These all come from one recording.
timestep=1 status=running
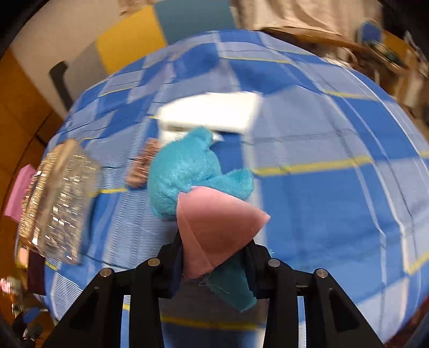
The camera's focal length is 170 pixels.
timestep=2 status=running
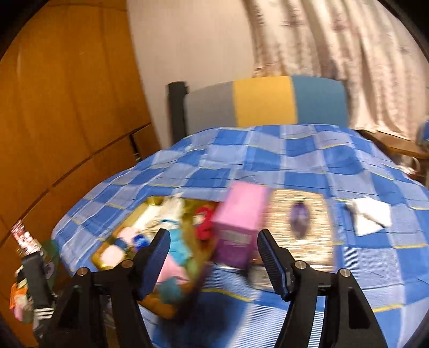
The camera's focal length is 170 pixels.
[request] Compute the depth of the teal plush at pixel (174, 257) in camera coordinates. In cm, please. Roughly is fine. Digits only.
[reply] 27
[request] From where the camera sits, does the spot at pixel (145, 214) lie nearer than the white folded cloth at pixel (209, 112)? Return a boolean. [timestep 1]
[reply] True
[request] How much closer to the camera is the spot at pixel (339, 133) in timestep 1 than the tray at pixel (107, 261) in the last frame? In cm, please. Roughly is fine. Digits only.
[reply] 14
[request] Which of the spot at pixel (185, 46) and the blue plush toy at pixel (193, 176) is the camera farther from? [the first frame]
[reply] spot at pixel (185, 46)
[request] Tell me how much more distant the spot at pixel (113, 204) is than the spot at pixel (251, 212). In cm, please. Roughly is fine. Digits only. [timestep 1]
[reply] 10
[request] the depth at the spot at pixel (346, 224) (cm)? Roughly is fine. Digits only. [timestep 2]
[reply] 29
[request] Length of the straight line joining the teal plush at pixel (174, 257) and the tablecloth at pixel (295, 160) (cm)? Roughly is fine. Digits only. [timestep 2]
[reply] 58
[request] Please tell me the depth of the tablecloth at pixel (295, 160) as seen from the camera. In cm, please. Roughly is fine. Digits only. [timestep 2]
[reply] 61
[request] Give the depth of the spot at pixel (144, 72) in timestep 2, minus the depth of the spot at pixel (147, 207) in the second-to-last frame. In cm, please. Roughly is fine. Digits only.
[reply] 100
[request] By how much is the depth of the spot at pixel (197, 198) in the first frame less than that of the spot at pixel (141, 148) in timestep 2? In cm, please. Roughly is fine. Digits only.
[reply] 120
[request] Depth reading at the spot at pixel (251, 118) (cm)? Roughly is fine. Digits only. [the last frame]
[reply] 94
